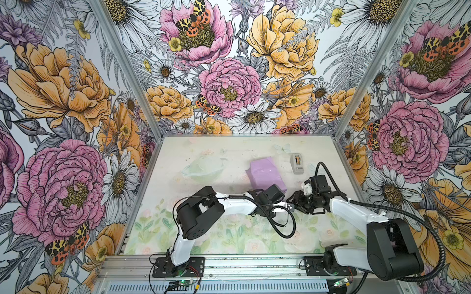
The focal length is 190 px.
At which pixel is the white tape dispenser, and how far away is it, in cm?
(295, 160), 106.1 cm
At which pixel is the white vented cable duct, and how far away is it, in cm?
(224, 287), 71.4 cm
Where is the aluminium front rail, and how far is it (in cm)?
(126, 268), 76.3 cm
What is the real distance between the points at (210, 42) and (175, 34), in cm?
15.6
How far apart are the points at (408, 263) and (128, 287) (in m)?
0.901
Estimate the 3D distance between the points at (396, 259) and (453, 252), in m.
0.373
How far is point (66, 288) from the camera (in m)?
0.603
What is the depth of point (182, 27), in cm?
81.3
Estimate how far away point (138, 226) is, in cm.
86.2
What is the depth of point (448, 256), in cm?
60.8
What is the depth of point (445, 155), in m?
0.623
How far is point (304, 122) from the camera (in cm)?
121.9
